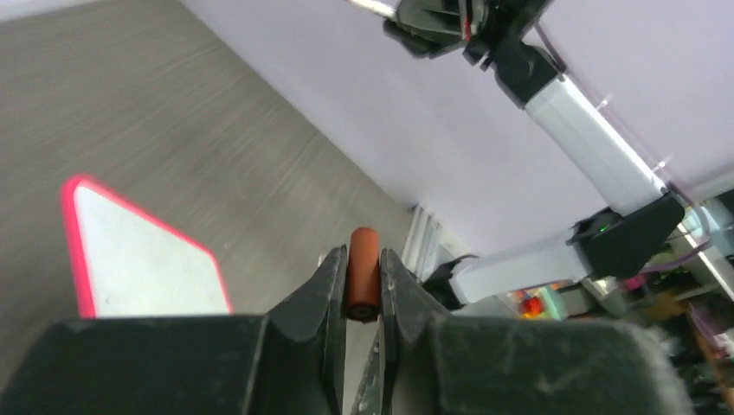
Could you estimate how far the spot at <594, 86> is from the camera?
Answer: 67.8 cm
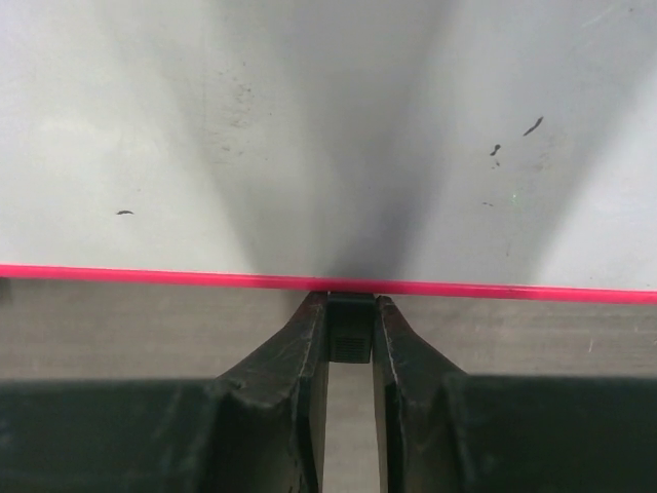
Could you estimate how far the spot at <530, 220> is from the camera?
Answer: 12.4 cm
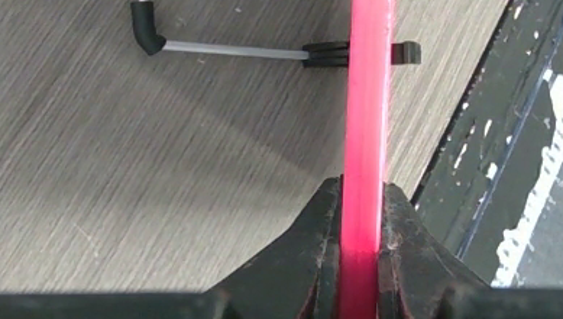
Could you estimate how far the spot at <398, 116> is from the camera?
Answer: 40.5 cm
